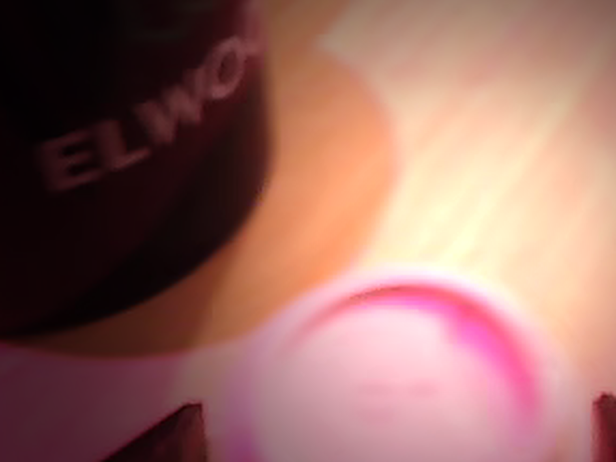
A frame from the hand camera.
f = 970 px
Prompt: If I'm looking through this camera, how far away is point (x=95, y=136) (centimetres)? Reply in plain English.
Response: 13.0 cm.

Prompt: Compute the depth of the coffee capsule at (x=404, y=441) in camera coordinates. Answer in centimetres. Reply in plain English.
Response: Estimated at 9.0 cm.

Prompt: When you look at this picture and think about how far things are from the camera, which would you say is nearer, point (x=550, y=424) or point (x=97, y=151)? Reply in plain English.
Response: Point (x=550, y=424) is closer.

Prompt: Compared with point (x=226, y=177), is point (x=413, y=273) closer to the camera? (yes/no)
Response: Yes

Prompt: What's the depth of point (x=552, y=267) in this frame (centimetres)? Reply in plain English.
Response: It's about 15.6 cm away.

